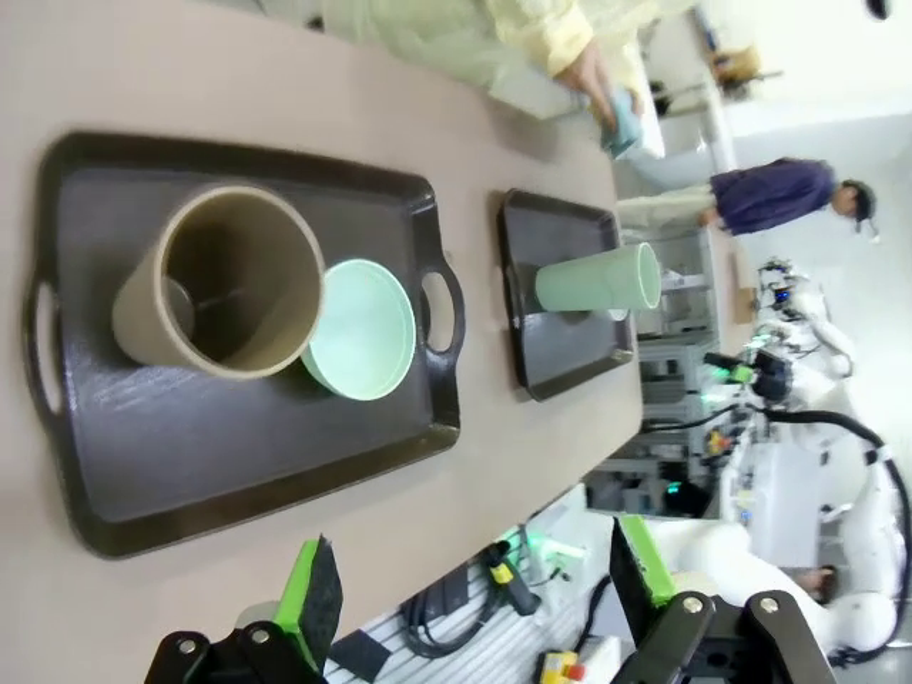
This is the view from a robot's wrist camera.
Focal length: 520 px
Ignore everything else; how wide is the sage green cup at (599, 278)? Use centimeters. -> 7.6
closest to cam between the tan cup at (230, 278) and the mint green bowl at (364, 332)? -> tan cup
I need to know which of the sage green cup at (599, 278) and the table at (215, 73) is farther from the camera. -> sage green cup
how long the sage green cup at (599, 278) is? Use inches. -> 7.1
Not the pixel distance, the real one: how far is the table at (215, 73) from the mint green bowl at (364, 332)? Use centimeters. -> 25.8
